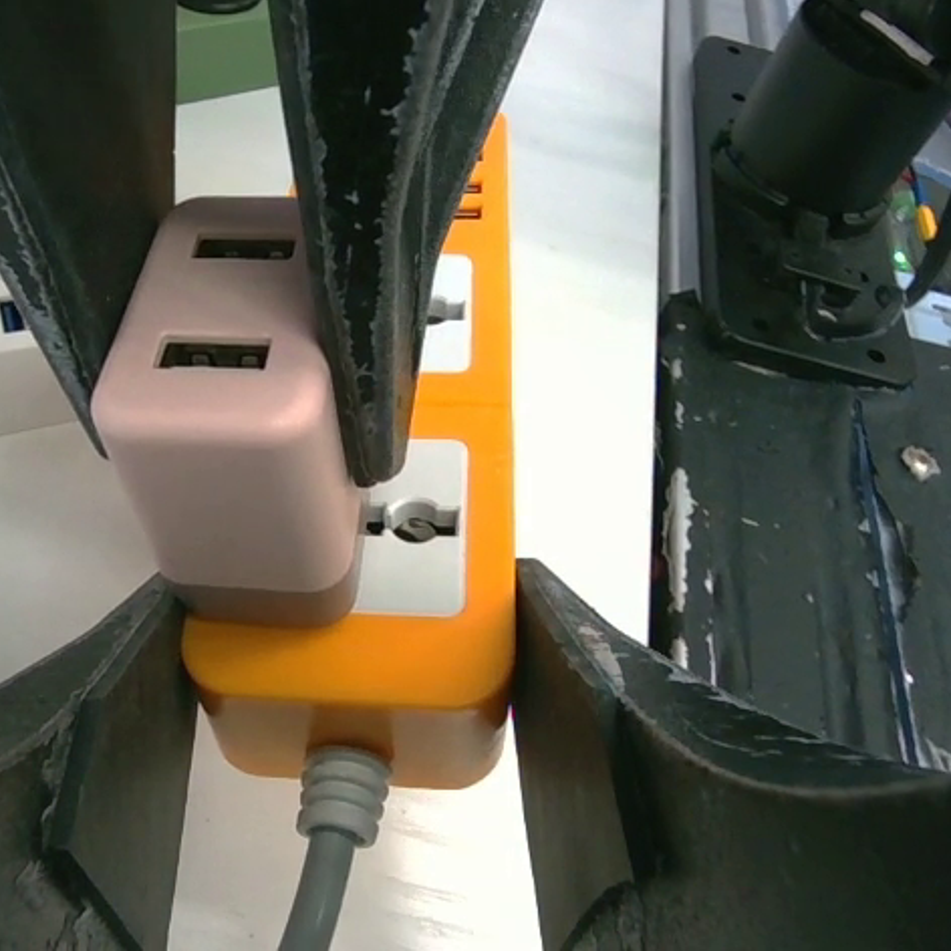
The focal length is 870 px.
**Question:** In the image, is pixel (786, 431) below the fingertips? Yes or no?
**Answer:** No.

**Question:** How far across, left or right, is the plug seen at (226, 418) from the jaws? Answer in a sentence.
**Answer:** Lining my fingers up with the plug seen at (226, 418) takes a sideways move of 1.3 centimetres left.

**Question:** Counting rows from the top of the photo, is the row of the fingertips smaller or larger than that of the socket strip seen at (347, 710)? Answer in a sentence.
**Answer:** The row number is smaller for the fingertips.

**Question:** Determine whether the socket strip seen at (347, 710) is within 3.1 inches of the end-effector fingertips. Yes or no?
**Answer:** yes

